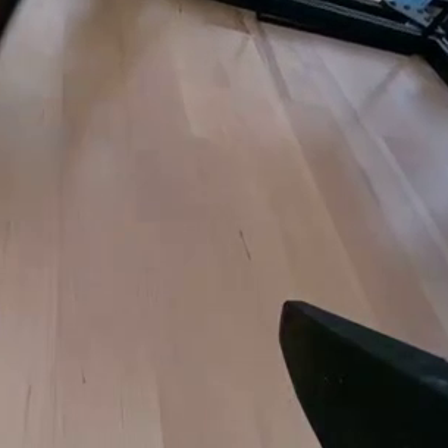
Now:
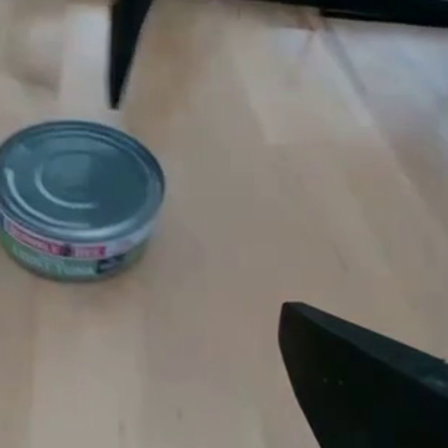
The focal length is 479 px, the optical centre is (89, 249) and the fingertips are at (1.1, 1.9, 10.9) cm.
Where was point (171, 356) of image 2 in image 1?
[81, 323]
